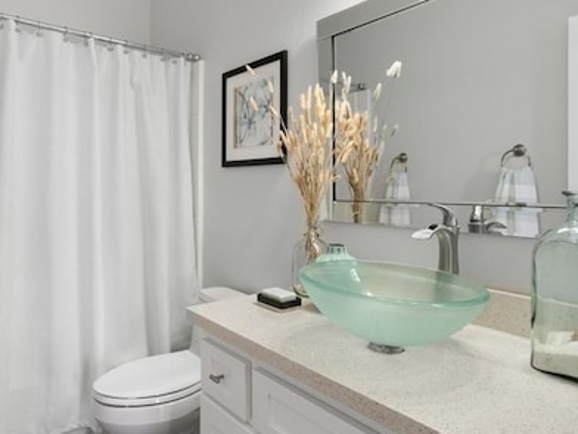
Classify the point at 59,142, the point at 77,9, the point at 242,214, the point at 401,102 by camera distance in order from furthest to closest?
the point at 77,9 > the point at 242,214 > the point at 59,142 > the point at 401,102

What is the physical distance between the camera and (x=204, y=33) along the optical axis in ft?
7.08

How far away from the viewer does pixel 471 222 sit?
47.1 inches

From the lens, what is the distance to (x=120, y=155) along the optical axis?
183 cm

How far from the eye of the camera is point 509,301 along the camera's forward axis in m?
1.11

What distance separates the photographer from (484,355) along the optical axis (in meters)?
0.96

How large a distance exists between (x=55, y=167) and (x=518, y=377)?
5.62 ft

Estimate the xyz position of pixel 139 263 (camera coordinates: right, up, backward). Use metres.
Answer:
(-0.73, -0.22, -1.93)

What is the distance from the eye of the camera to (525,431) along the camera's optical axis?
0.66 metres

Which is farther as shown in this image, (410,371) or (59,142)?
(59,142)

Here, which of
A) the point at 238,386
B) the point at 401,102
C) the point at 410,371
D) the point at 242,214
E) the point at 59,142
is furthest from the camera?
the point at 242,214

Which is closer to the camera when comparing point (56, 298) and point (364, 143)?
point (364, 143)

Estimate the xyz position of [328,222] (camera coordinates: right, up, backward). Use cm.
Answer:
(14, -1, -158)

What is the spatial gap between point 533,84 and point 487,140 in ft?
0.55

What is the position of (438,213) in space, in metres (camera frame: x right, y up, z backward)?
(0.43, 0.02, -1.26)

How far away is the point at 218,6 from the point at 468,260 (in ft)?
5.58

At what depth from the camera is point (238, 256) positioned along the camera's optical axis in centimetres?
202

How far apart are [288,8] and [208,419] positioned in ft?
5.06

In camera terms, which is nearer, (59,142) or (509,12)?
(509,12)

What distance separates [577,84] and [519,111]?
126 millimetres

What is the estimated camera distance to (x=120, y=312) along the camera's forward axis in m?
1.89

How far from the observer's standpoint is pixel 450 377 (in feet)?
2.77

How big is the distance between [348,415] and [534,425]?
0.29m
